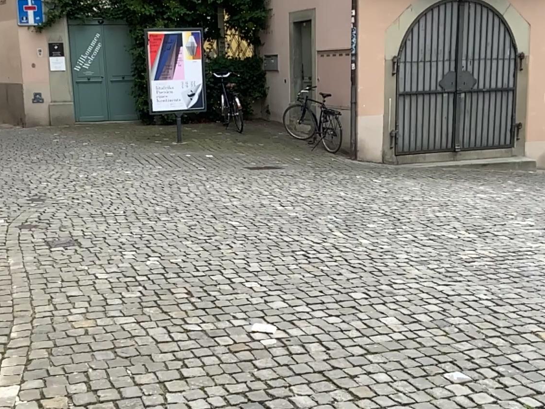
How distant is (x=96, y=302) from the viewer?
4.62m

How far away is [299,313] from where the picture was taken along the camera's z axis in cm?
460

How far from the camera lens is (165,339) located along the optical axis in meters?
4.08

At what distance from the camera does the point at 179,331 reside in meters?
4.20

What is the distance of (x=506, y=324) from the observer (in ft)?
15.0

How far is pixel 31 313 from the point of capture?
438 cm

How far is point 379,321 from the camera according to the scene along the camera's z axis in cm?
455

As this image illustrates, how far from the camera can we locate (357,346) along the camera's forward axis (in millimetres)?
4110

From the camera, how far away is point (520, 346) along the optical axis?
4.22 metres
